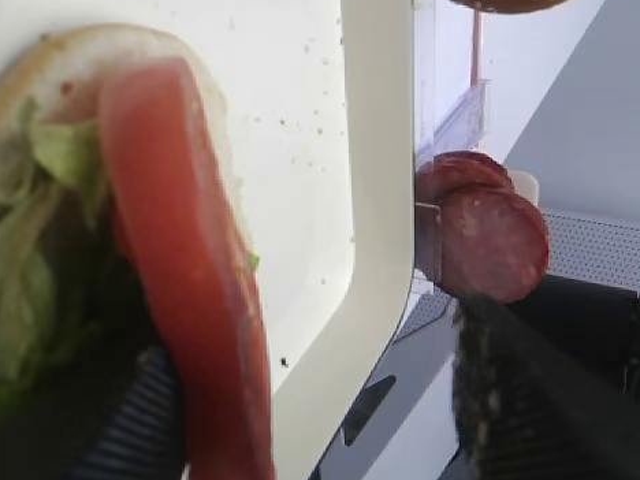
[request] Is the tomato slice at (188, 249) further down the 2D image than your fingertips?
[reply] no
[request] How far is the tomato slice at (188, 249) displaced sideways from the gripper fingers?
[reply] left by 21 millimeters
